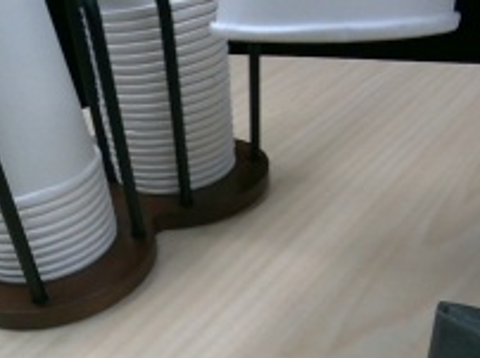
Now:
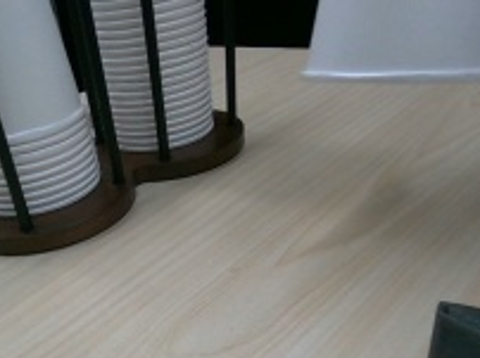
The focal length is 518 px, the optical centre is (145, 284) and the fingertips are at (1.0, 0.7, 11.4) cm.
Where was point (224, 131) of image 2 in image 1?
[249, 168]
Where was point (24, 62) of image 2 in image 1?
[32, 115]
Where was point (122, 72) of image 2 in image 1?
[139, 109]
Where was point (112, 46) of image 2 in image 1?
[129, 81]
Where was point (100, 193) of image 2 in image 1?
[119, 250]
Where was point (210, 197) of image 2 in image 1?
[242, 251]
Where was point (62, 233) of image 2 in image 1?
[81, 305]
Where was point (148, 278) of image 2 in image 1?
out of view
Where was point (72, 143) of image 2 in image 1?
[86, 201]
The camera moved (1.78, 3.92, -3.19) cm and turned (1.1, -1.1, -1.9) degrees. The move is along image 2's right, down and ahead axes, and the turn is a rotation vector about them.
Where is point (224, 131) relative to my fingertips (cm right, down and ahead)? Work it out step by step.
In image 1: (249, 168)
Lens distortion: small
Without the rotation = (249, 168) rotated by (-1.1, 1.1, 1.9) degrees = (263, 182)
Disparity in y = 182 − 131 = 51 px
Pixels from centre = 182 − 284 = -102 px
Depth = (focal length × move down − pixels from centre × move ahead) / disparity = (518 × 3.92 − (-102) × (-3.19)) / 51 = (2030.56 − 325.38) / 51 = 1705.18 / 51 = 33.4 cm
Right of the camera = (x − centre x) × depth / focal length = (224 − 145) × 33.4 / 518 = 5.1 cm
Down from the camera = (y − centre y) × depth / focal length = (131 − 284) × 33.4 / 518 = -9.9 cm
Offset = (right, down, depth) − fingertips = (5.1, -9.9, 33.4) − (1.0, 0.7, 11.4) = (4.1, -10.6, 22.0) cm
Is that point where the fingertips would close? no
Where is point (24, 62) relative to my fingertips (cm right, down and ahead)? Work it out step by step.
In image 1: (32, 115)
Lens distortion: small
Without the rotation = (32, 115) rotated by (-1.1, 1.1, 1.9) degrees = (48, 123)
Disparity in y = 123 − 62 = 61 px
Pixels from centre = 123 − 284 = -161 px
Depth = (focal length × move down − pixels from centre × move ahead) / disparity = (518 × 3.92 − (-161) × (-3.19)) / 61 = (2030.56 − 513.59) / 61 = 1516.97 / 61 = 24.9 cm
Right of the camera = (x − centre x) × depth / focal length = (24 − 145) × 24.9 / 518 = -5.8 cm
Down from the camera = (y − centre y) × depth / focal length = (62 − 284) × 24.9 / 518 = -10.7 cm
Offset = (right, down, depth) − fingertips = (-5.8, -10.7, 24.9) − (1.0, 0.7, 11.4) = (-6.8, -11.4, 13.5) cm
Is that point where the fingertips would close? no
